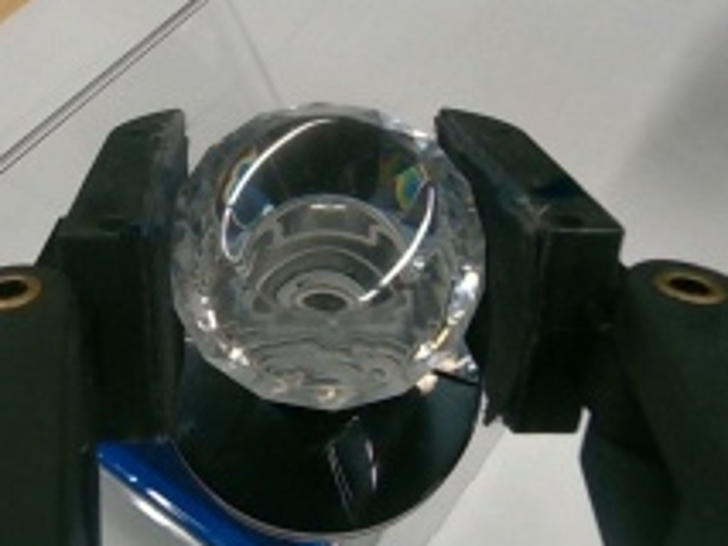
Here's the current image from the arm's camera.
The spot at pixel x=117, y=29: less than 20 inches from camera?
Yes
the depth at the spot at pixel x=422, y=452? Round it. Answer in a sentence.
Seen from the camera, the spot at pixel x=422, y=452 lies at a depth of 4 inches.
does the spot at pixel x=545, y=134 exceed 7.8 inches in distance from the camera
Yes
